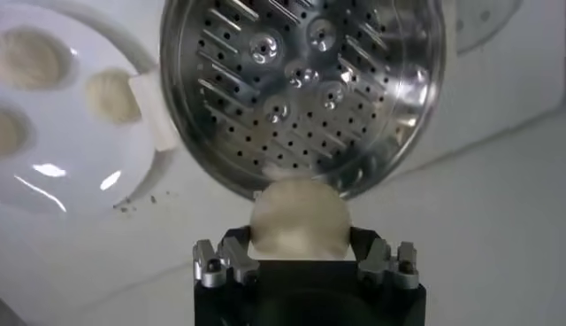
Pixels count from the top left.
Need the closer of pixel column 61, row 27 and pixel column 169, row 65 to the camera. Answer in a sentence.
Answer: Comparing pixel column 61, row 27 with pixel column 169, row 65, the nearer to the camera is pixel column 169, row 65.
From the camera, how far is pixel column 496, row 294? Answer in a sentence.
Answer: Along the camera's viewing axis, pixel column 496, row 294 is 27.2 inches out.
Estimate the distance from the camera to pixel column 352, row 34. Answer in a sentence.
Answer: The image puts pixel column 352, row 34 at a depth of 13.8 inches.
distance from camera to pixel column 421, row 209? Answer in a sentence.
Answer: Pixel column 421, row 209 has a depth from the camera of 23.6 inches.
What distance is pixel column 57, row 114 from the camera at? Answer in a sentence.
Answer: Pixel column 57, row 114 sits 17.9 inches from the camera.
